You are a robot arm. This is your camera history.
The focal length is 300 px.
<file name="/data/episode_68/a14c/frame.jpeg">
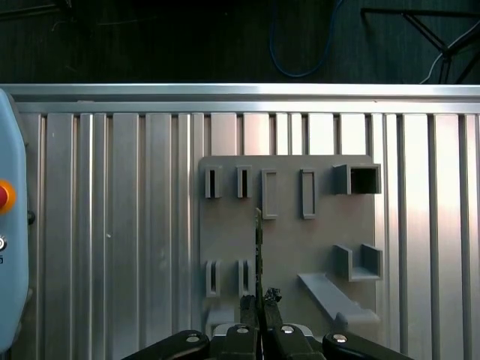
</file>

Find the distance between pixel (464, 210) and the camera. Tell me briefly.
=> Somewhere near 0.364 metres.
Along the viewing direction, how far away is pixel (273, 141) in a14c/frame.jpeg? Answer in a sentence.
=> I'd say 0.363 metres.
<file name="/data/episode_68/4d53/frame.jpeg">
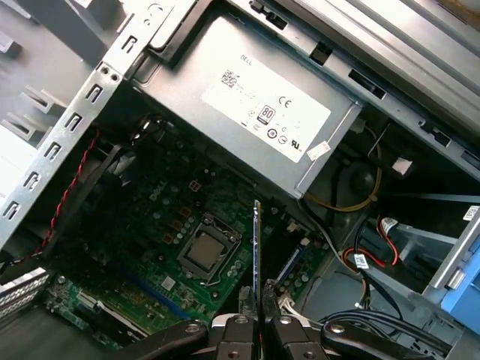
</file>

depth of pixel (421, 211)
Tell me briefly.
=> Around 0.267 metres.
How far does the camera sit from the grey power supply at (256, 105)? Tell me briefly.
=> 0.200 metres.
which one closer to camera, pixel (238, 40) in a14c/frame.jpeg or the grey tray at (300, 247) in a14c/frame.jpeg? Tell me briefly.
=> Going with the grey tray at (300, 247) in a14c/frame.jpeg.
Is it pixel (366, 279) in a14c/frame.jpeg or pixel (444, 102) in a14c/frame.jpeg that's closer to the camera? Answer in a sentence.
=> Pixel (366, 279) in a14c/frame.jpeg is the nearer one.
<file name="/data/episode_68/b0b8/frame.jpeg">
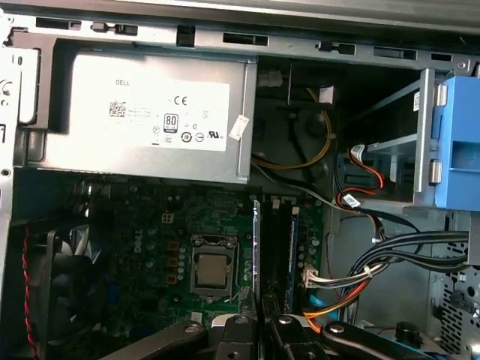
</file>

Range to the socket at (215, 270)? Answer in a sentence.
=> I'd estimate 0.323 metres.
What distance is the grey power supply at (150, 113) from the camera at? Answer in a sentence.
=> I'd say 0.186 metres.
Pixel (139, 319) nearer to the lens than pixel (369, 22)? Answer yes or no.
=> no
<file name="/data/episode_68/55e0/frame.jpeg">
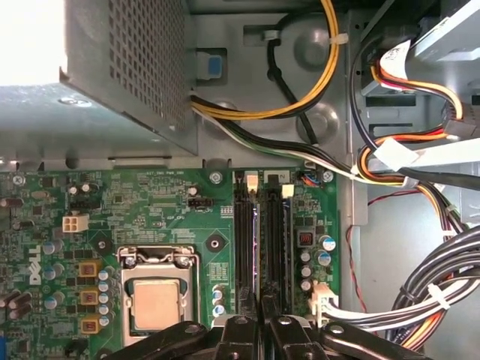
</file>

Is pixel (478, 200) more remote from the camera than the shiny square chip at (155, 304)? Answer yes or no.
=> no
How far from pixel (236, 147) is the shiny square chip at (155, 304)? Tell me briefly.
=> Somewhere around 0.115 metres.
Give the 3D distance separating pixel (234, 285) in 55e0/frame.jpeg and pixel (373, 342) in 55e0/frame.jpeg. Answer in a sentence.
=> I'd say 0.108 metres.
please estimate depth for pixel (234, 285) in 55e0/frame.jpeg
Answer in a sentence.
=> It's roughly 0.191 metres from the lens.
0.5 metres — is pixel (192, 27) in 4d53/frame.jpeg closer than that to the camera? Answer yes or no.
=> yes
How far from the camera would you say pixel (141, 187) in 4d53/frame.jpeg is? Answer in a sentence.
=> Its depth is about 0.340 metres.
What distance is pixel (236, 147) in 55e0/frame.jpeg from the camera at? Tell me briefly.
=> Around 0.204 metres.
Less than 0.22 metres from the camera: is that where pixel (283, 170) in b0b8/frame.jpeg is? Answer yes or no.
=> no
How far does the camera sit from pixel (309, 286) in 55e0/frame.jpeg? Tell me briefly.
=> 0.182 metres or so.
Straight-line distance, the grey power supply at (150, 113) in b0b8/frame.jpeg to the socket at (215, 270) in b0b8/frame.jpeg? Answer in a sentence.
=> That's roughly 0.197 metres.
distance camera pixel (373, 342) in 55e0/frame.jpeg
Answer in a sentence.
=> That's 0.094 metres.
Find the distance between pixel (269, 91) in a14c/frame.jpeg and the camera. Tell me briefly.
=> Roughly 0.360 metres.
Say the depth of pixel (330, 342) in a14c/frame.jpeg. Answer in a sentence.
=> It's 0.104 metres away.
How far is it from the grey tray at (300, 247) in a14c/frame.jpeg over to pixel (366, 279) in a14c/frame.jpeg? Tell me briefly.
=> Around 0.078 metres.
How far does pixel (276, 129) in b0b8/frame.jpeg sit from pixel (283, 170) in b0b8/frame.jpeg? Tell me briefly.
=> Straight line: 0.048 metres.
